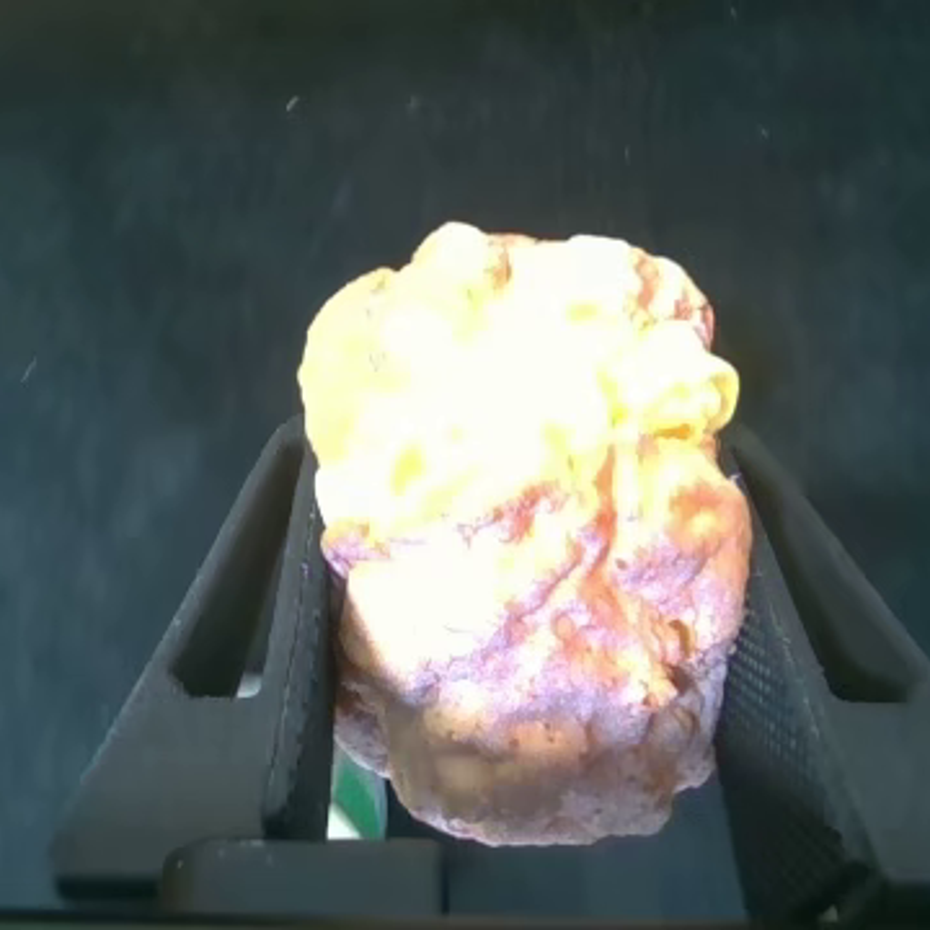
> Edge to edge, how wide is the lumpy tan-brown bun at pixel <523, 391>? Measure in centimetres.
Around 4.7 cm.
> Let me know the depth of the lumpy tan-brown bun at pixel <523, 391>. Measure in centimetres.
Around 9.2 cm.
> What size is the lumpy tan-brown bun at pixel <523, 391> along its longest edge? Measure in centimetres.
Around 7.2 cm.
